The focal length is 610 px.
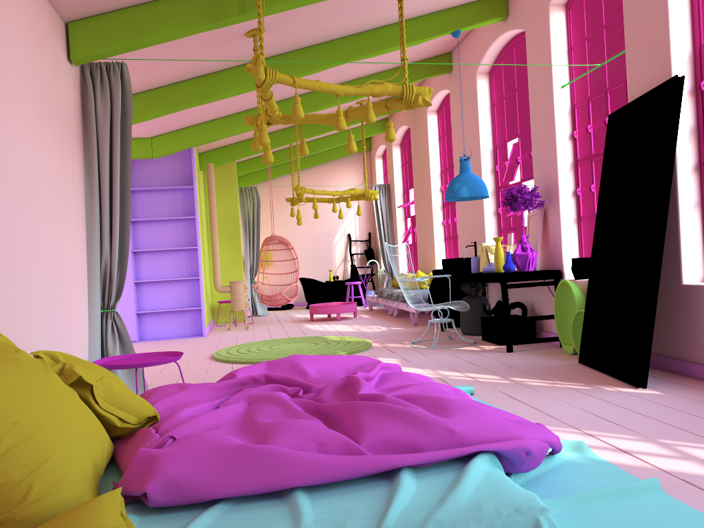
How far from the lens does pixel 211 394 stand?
10.1 feet

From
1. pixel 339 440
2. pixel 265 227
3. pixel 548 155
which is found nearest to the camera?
pixel 339 440

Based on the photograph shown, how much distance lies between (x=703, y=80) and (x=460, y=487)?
4037 millimetres

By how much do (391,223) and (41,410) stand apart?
11808mm

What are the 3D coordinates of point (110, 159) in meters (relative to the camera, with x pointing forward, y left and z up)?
(4.98, 1.98, 0.91)

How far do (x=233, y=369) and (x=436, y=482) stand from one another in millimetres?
4340

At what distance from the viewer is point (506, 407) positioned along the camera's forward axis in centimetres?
405

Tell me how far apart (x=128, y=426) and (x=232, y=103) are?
6.29 m

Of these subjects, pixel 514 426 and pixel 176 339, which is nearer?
pixel 514 426

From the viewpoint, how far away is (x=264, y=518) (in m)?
1.96

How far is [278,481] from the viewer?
81.6 inches

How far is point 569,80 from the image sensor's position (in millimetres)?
6410

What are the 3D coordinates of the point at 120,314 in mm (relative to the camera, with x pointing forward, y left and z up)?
(9212, 3496, -657)

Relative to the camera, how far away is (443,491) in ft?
6.84

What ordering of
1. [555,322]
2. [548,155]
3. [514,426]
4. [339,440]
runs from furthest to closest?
[548,155], [555,322], [514,426], [339,440]

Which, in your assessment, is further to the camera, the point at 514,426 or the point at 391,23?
the point at 391,23

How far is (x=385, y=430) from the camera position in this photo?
7.63 feet

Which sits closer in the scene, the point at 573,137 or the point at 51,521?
the point at 51,521

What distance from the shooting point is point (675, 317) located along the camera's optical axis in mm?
4755

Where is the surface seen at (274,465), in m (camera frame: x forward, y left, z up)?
(2.10, 0.27, -0.67)

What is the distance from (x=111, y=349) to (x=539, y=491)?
3482 millimetres

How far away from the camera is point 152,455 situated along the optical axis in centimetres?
206

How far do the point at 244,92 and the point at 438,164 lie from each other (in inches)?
186
